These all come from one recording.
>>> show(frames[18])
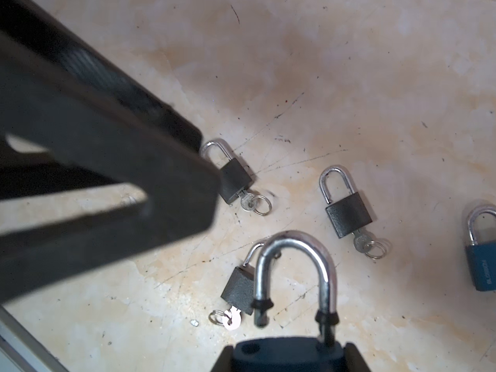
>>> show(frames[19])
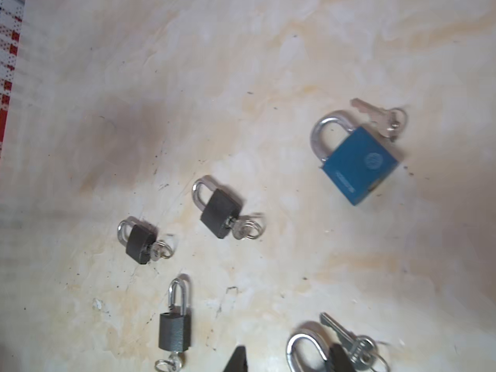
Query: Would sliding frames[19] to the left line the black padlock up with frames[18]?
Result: no
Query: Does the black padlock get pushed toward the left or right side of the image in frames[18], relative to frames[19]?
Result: right
